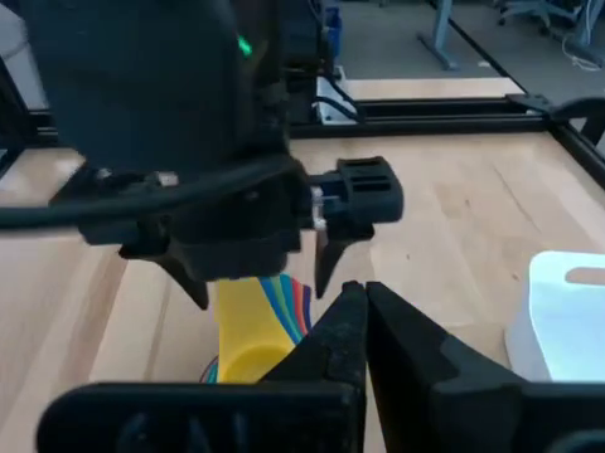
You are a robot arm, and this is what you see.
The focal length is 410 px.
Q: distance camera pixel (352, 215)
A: That's 230 millimetres.
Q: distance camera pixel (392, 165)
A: That's 506 millimetres.
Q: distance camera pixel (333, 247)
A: That's 254 millimetres.
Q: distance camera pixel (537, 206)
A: That's 445 millimetres.
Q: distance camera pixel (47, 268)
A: That's 389 millimetres.
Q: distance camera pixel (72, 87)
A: That's 118 millimetres.
